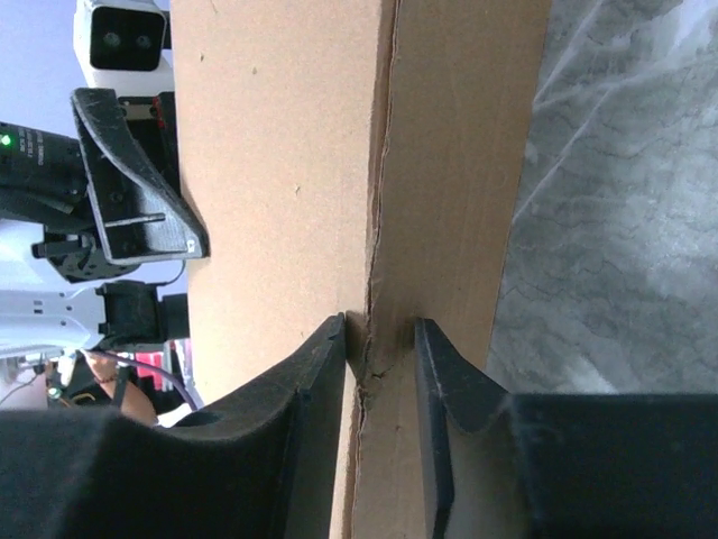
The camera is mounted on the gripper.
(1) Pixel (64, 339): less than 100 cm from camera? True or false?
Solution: True.
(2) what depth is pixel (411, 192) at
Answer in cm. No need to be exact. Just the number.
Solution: 13
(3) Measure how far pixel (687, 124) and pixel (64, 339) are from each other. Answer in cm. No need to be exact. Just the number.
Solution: 63
